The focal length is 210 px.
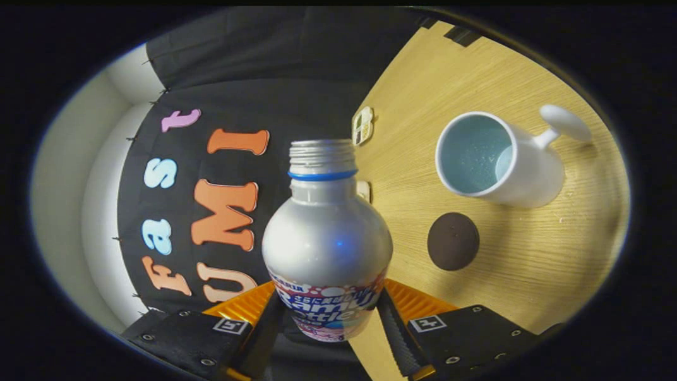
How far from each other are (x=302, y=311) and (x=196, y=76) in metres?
0.957

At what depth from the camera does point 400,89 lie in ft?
1.009

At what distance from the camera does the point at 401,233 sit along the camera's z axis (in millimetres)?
279

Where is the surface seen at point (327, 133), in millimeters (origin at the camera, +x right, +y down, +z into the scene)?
(-35, -226, 683)

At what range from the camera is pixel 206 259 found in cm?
59.2

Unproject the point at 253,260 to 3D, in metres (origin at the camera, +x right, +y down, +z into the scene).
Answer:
(-0.292, 0.273, 0.634)

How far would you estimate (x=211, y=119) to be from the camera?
59.8 cm

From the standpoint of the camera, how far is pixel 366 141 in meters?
0.455

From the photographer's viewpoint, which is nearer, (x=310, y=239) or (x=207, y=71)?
(x=310, y=239)

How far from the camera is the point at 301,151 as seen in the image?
0.270 ft

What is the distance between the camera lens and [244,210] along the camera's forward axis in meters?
0.629

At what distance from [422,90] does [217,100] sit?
690mm

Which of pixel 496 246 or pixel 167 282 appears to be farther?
pixel 167 282

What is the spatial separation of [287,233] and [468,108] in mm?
215

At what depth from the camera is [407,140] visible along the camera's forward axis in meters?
0.291

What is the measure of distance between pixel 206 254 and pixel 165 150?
47.9 centimetres

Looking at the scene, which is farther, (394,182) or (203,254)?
(203,254)
